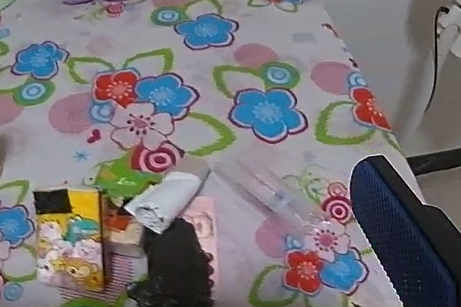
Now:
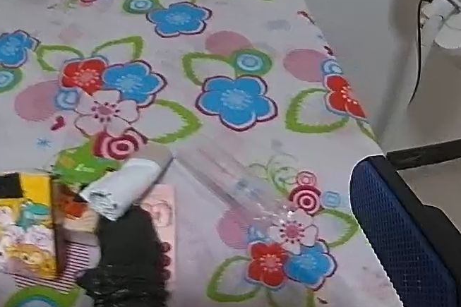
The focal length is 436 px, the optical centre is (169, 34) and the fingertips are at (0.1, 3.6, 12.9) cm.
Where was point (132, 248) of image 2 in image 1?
[179, 260]
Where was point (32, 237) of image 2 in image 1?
[79, 251]
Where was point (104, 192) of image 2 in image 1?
[151, 206]
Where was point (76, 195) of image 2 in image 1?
[120, 209]
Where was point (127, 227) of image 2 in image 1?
[173, 239]
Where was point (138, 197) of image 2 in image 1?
[181, 209]
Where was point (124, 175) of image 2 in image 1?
[167, 189]
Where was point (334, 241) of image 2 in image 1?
[365, 248]
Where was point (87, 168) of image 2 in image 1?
[129, 181]
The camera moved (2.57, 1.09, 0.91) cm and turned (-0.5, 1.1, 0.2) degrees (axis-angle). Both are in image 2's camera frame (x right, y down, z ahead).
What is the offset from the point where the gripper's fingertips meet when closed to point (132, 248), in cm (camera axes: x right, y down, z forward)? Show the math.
Match in image 1: (179, 260)
Lens distortion: too large to triangulate
Depth by eye: about 25.3 cm
Right of the camera: about -2.3 cm
Down from the camera: about 13.6 cm
From the fingertips = (right, down, depth) - fingertips = (-2.3, 13.6, 25.3) - (0.1, 3.6, 12.9) = (-2.4, 10.0, 12.4) cm
Would the fingertips close on that exact spot? no
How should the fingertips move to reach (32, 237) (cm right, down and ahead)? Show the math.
Match in image 1: (79, 251)
Lens distortion: too large to triangulate
Depth by eye: about 25.8 cm
Right of the camera: about -9.2 cm
Down from the camera: about 13.5 cm
From the fingertips = (right, down, depth) - fingertips = (-9.2, 13.5, 25.8) - (0.1, 3.6, 12.9) = (-9.3, 9.9, 12.9) cm
Would the fingertips close on that exact spot? no
